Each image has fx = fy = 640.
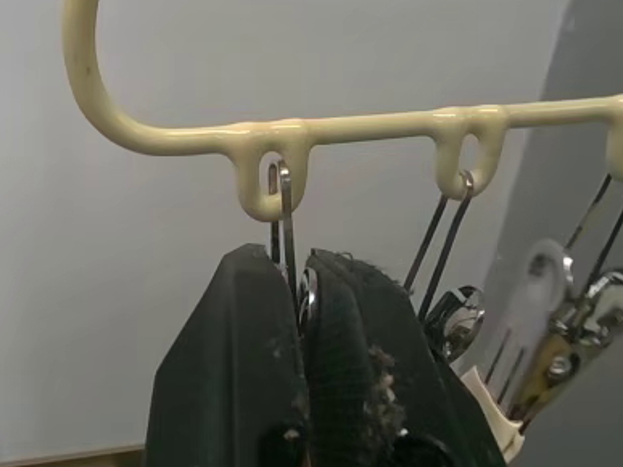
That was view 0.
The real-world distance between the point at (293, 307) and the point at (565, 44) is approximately 39.0 in.
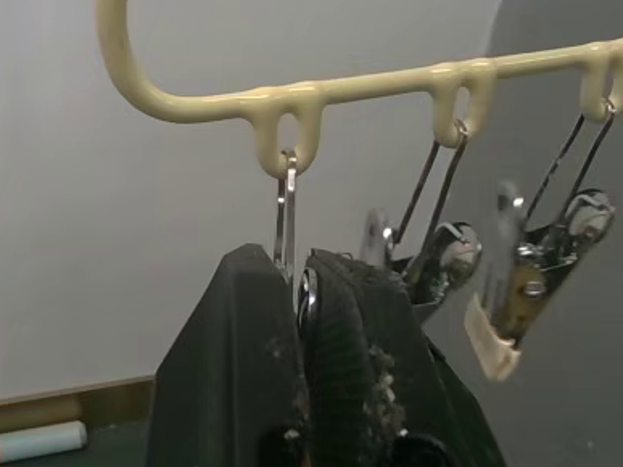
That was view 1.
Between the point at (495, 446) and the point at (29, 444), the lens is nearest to the point at (495, 446).
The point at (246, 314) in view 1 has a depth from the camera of 2.9 in.
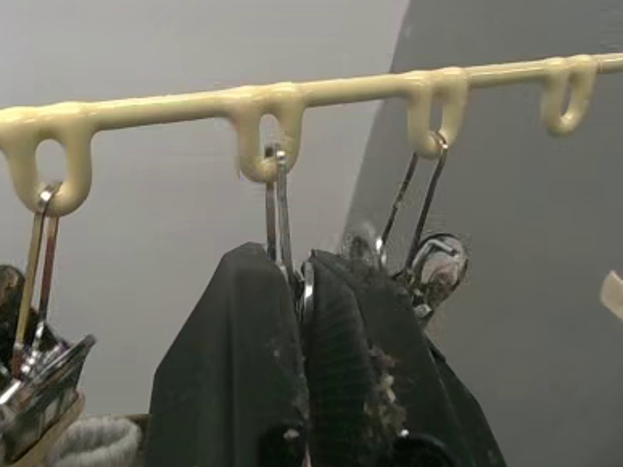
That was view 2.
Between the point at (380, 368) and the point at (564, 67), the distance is 4.6 in.
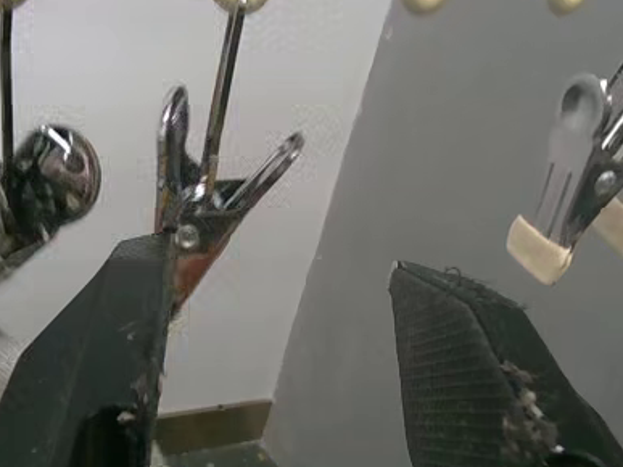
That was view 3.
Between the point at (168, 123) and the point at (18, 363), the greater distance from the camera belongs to the point at (168, 123).
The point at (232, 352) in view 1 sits 2.7 in from the camera.
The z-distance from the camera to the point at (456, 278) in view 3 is 3.7 in.
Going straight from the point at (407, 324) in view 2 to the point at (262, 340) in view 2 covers 0.7 in.
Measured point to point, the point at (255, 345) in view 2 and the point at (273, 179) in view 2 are 2.3 in apart.
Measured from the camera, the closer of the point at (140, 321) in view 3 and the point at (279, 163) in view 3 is the point at (140, 321) in view 3.
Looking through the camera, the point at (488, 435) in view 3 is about 2.9 in away.
